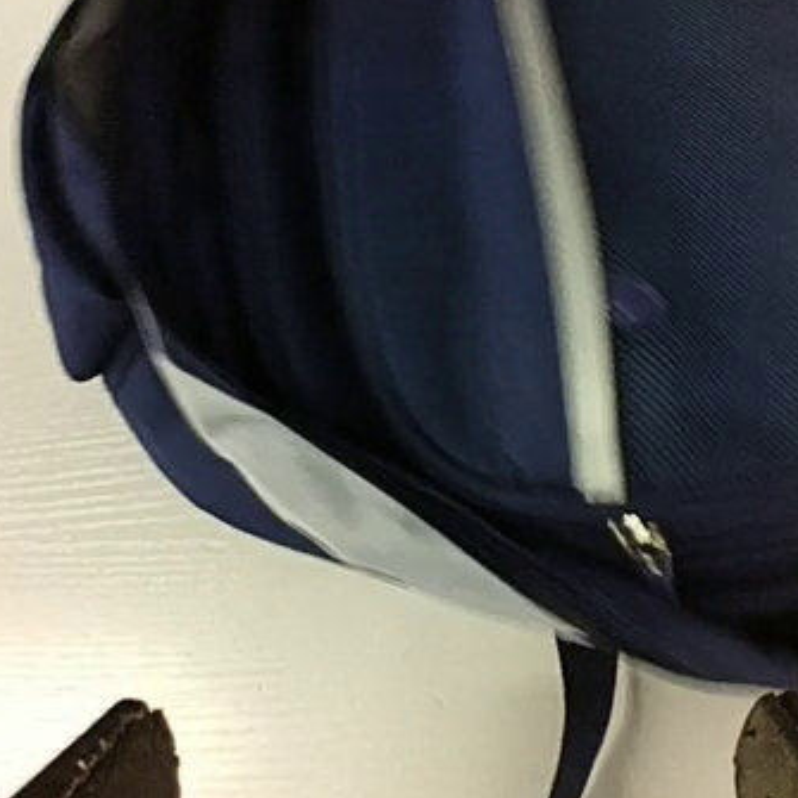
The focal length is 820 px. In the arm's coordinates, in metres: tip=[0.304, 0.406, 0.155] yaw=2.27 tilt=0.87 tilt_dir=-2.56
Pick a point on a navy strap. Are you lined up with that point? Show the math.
Navy strap: at (589, 672)
Going straight down, the gripper lands at: (398, 692)
Error right in the picture ≈ 0.060 m
Error up in the picture ≈ 0.006 m
Picture right, in the arm's axes = (cos(yaw), sin(yaw)) = (cos(2.27), sin(2.27)) = (-0.644, 0.765)
Picture up, in the arm's axes = (-sin(yaw), cos(yaw)) = (-0.765, -0.644)
Move = error right × picture right + error up × picture up = 0.060 × (-0.644, 0.765) + 0.006 × (-0.765, -0.644) = (-0.043, 0.042) m
Goal = tip + move = (0.304, 0.406) + (-0.043, 0.042) = (0.261, 0.448) m
Length of the move = √((-0.043)² + 0.042²) = 0.060 m
Lined up (within 0.02 m)? 0.060 ≥ 0.02, so no
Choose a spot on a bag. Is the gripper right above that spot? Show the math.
Bag: at (632, 215)
Going straight down, the gripper lands at: (398, 692)
Error right in the picture ≈ 0.048 m
Error up in the picture ≈ 0.113 m
Picture right, in the arm's axes = (cos(yaw), sin(yaw)) = (cos(2.27), sin(2.27)) = (-0.644, 0.765)
Picture up, in the arm's axes = (-sin(yaw), cos(yaw)) = (-0.765, -0.644)
Move = error right × picture right + error up × picture up = 0.048 × (-0.644, 0.765) + 0.113 × (-0.765, -0.644) = (-0.117, -0.036) m
Goal = tip + move = (0.304, 0.406) + (-0.117, -0.036) = (0.187, 0.370) m
Length of the move = √((-0.117)² + (-0.036)²) = 0.122 m
Lined up (within 0.02 m)? 0.122 ≥ 0.02, so no
